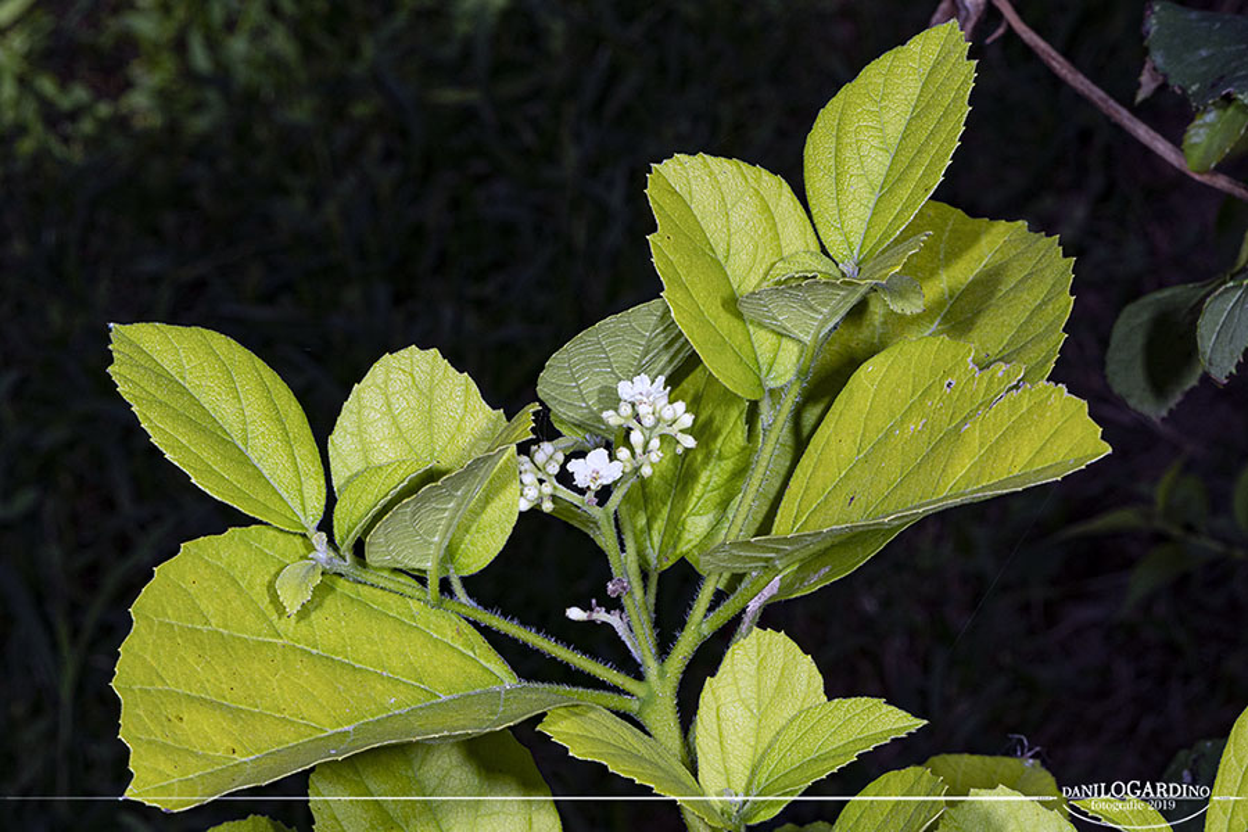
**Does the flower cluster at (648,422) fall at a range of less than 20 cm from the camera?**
No.

